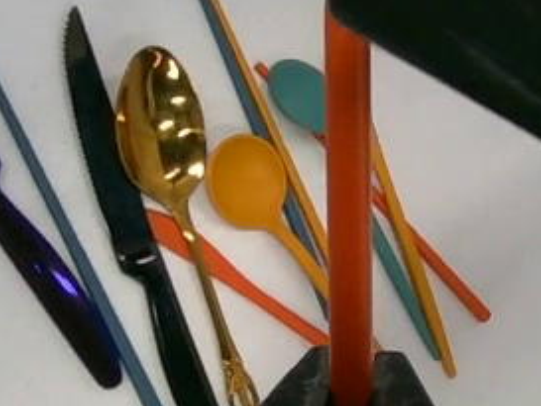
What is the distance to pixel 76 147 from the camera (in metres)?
0.35

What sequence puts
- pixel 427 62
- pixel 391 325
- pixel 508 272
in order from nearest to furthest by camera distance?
1. pixel 427 62
2. pixel 391 325
3. pixel 508 272

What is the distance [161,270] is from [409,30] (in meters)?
0.29

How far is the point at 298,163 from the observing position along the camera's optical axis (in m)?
0.39

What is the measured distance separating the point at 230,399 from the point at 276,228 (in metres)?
0.08

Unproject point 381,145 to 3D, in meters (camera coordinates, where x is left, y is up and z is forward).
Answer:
(-0.060, 0.031, 0.418)

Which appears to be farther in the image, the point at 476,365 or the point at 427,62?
the point at 476,365

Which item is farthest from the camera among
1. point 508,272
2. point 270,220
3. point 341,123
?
point 508,272

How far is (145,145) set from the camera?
1.116 feet

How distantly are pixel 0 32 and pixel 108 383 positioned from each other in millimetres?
151

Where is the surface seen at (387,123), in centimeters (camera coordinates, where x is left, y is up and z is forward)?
(-6.4, 4.3, 42.4)

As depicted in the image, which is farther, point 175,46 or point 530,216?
point 530,216

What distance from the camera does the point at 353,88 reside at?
98mm

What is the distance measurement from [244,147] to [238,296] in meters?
0.07

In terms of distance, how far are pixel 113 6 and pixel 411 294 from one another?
0.20 metres

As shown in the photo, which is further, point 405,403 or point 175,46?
point 175,46

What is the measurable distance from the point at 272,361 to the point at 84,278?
3.67 inches

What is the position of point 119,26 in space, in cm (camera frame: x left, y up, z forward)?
(6.6, 7.8, 36.8)

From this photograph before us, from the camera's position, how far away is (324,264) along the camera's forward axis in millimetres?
382

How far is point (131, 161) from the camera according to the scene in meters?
0.34

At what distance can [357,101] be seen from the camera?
0.325 feet

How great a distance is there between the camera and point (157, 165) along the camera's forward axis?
0.34 metres

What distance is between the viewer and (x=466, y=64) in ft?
0.23
